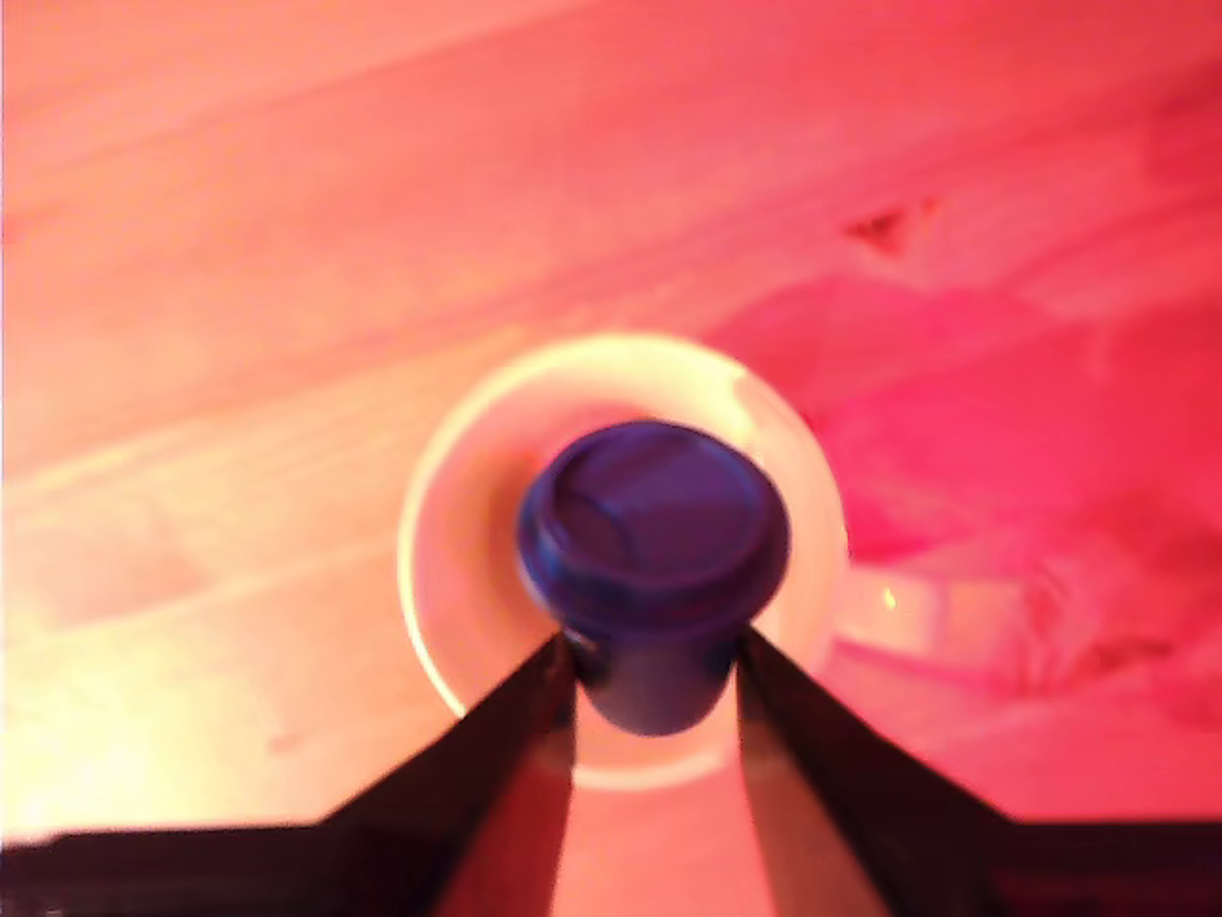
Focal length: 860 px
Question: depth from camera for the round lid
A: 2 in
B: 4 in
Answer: B

